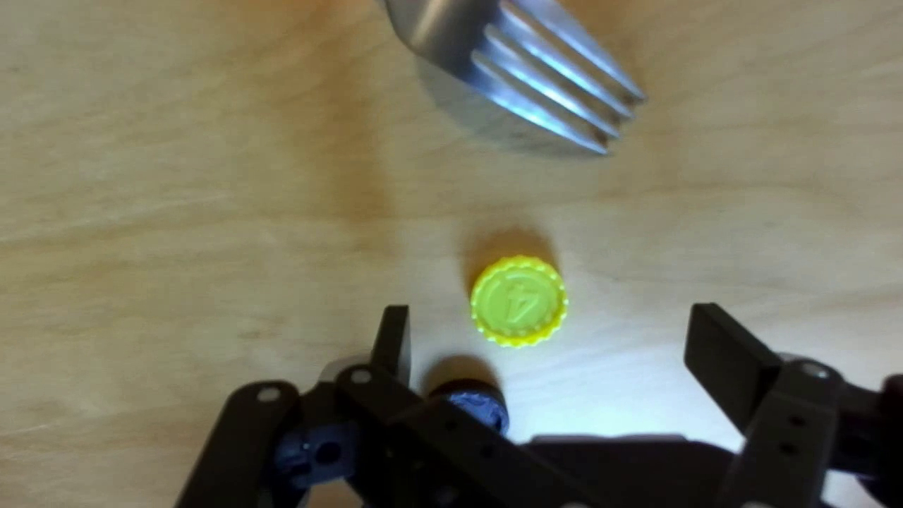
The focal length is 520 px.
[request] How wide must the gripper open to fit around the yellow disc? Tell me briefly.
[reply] The yellow disc: about 32 millimeters.
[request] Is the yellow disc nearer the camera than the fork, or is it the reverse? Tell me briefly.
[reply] The fork is closer to the camera.
